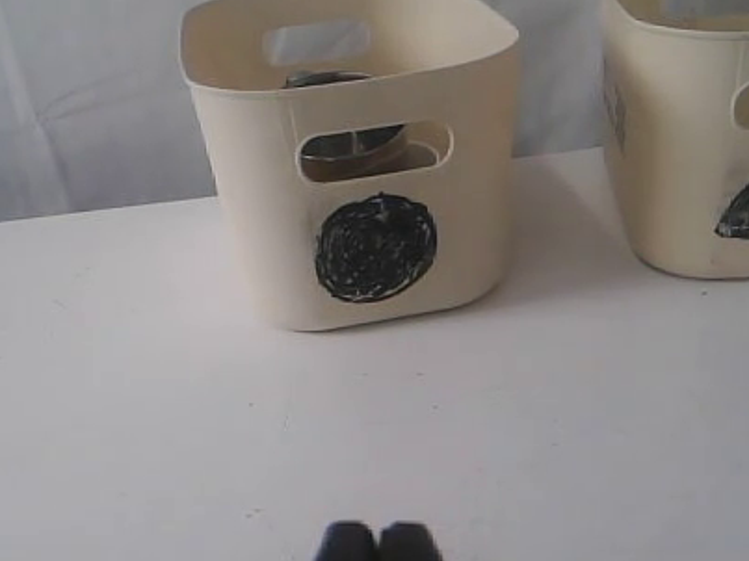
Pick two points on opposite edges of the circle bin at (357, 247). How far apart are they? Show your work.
Real size: about 15.8 cm
Opposite edges: (214, 171), (512, 131)
Apparent size = sqrt((512 - 214)^2 + (171 - 131)^2) = 301 px
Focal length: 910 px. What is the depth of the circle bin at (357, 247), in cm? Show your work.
Depth = focal length * real size / apparent size = 910 * 15.8 / 301 = 47.8 cm
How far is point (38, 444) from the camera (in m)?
0.460
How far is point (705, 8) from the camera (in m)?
0.652
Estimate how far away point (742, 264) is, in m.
0.516
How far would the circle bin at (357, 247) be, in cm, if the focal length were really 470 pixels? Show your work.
Depth = focal length * real size / apparent size = 470 * 15.8 / 301 = 24.7 cm
